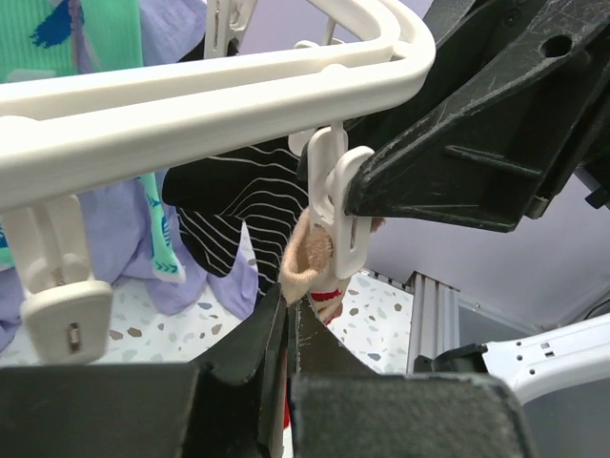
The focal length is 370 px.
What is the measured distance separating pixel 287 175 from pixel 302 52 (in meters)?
0.09

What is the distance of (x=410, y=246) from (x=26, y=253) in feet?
2.26

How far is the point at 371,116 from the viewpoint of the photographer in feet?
0.42

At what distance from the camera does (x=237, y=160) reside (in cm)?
18.0

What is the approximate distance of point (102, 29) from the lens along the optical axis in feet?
1.01

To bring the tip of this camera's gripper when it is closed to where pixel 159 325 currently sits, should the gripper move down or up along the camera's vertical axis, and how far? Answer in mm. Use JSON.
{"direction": "down", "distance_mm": 107}

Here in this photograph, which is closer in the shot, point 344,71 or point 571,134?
point 344,71

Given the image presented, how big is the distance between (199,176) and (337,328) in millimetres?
470

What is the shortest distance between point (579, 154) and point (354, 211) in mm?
96

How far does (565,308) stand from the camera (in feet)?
2.33

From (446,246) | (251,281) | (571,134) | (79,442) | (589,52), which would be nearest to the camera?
(79,442)

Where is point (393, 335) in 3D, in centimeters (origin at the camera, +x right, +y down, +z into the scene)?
(13.9, 17.4, 62.7)

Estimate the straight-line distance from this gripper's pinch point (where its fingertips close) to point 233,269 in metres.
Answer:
0.45

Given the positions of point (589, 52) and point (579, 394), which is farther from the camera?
point (579, 394)

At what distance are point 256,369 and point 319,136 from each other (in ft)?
0.24

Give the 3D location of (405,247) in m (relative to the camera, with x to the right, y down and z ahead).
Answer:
(0.182, 0.030, 0.717)

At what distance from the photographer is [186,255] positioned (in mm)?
562

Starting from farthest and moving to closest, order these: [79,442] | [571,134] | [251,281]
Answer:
[251,281], [571,134], [79,442]

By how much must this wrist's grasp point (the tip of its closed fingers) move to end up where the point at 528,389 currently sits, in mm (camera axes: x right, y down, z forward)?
(245, 147, 252)

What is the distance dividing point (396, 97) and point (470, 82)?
31mm

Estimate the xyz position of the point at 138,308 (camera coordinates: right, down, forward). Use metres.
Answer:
(-0.246, 0.109, 0.527)

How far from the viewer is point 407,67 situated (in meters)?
0.10

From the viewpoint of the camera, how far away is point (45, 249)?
0.241 feet

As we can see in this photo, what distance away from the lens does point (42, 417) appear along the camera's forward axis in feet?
0.10

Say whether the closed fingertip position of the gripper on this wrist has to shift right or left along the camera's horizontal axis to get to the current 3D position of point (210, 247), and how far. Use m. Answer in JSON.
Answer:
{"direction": "left", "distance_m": 0.054}

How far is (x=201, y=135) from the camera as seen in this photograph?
0.228 ft

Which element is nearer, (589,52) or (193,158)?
(193,158)
